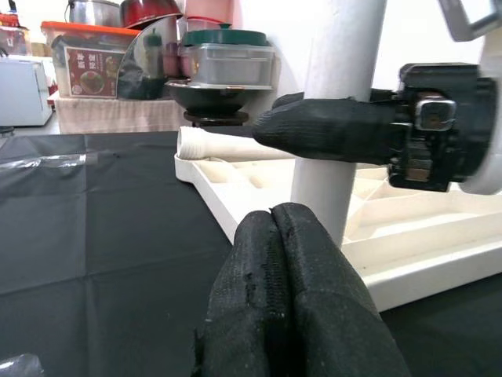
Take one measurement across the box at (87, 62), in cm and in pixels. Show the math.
True size ~ 24.3 cm
Endpoints: (85, 97), (90, 25)
Size in pixels = sqrt((90 - 85)**2 + (97 - 25)**2) = 72 px
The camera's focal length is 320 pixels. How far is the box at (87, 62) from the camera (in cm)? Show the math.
Depth = focal length * true size / size in pixels = 320 * 24.3 / 72 = 108.0 cm
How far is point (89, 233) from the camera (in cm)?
32.1
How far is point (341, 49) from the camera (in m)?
0.138
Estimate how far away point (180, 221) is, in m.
0.356
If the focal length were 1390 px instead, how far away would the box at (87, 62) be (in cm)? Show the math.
Depth = focal length * true size / size in pixels = 1390 * 24.3 / 72 = 469.1 cm
